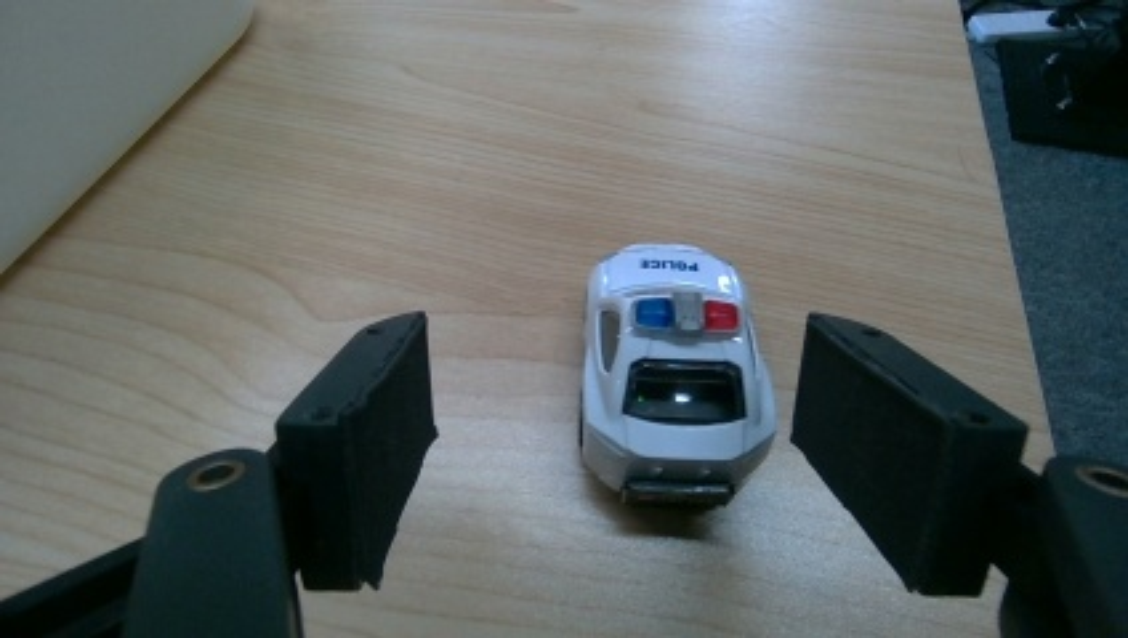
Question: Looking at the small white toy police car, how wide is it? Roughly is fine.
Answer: I'd estimate 4 cm.

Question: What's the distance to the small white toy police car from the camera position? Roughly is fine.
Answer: It's roughly 12 cm from the lens.

